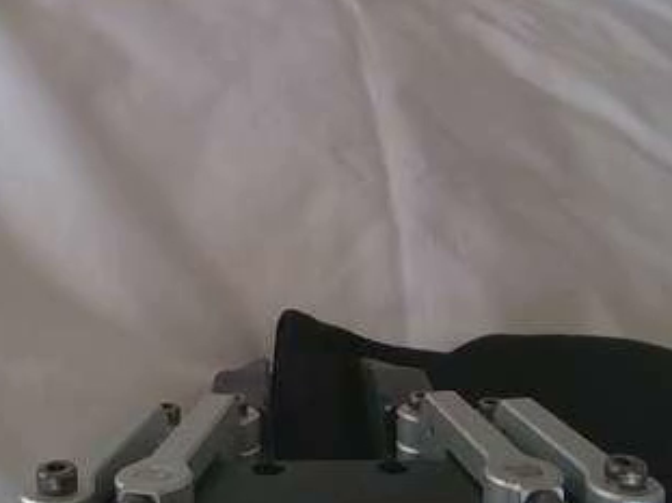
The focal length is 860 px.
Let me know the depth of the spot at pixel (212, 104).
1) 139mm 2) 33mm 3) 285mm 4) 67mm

3

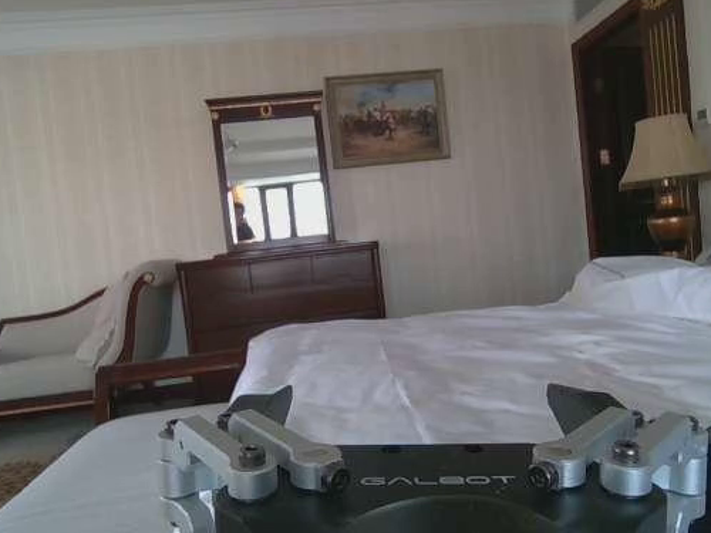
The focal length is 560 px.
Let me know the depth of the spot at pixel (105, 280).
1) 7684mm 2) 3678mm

2

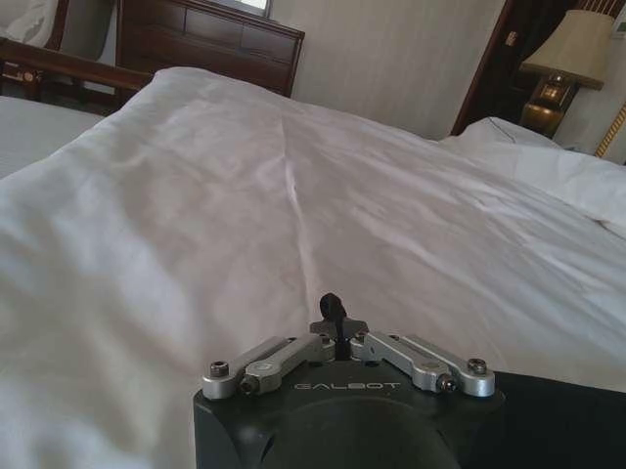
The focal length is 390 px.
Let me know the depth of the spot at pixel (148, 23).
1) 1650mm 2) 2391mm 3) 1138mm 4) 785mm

2

